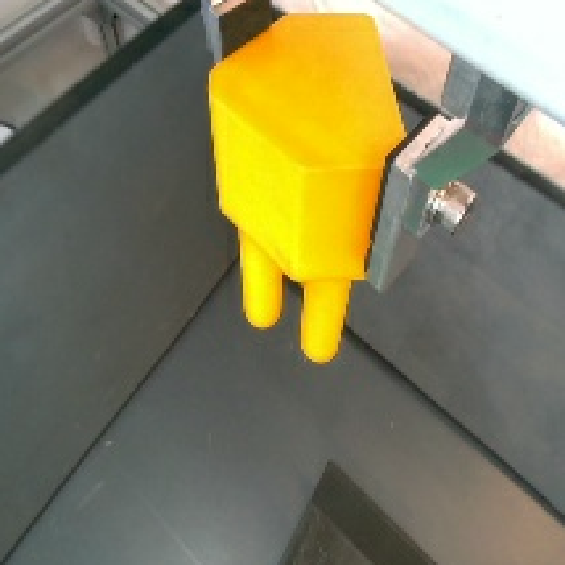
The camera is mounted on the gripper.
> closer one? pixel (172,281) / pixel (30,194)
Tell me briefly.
That's pixel (30,194).
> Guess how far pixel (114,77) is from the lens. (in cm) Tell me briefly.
It's about 43.2cm away.
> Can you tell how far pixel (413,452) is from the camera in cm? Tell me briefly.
Roughly 45.2cm from the viewpoint.
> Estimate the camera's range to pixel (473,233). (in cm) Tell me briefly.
Pixel (473,233) sits about 43.4cm away.
